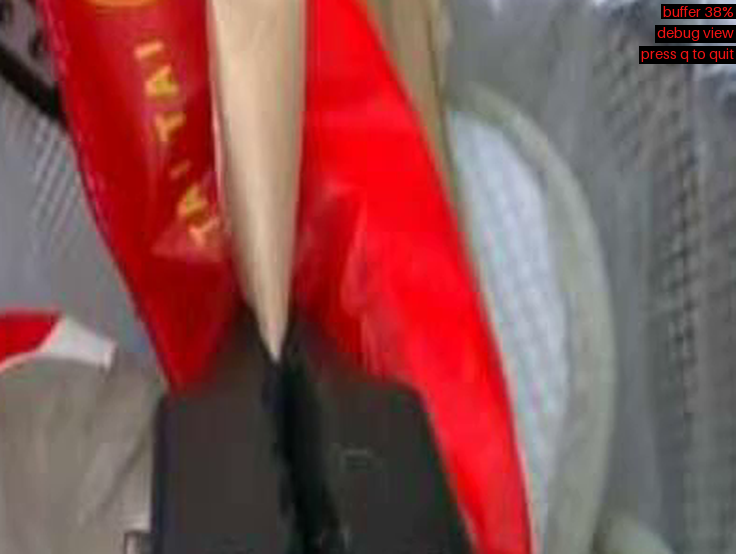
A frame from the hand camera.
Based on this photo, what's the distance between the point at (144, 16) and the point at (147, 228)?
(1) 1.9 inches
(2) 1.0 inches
2
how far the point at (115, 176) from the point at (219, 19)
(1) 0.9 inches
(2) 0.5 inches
1
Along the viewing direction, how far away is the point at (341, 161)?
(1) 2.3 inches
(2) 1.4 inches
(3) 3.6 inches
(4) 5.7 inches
4
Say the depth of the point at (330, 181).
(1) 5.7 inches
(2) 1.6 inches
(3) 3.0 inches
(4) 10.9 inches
1
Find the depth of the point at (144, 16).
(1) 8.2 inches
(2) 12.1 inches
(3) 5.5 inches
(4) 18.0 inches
3
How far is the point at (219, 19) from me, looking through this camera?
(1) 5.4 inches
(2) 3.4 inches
1
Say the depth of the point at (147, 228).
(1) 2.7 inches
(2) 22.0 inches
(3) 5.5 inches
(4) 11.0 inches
3
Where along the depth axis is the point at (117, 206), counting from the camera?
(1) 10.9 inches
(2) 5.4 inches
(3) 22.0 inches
2
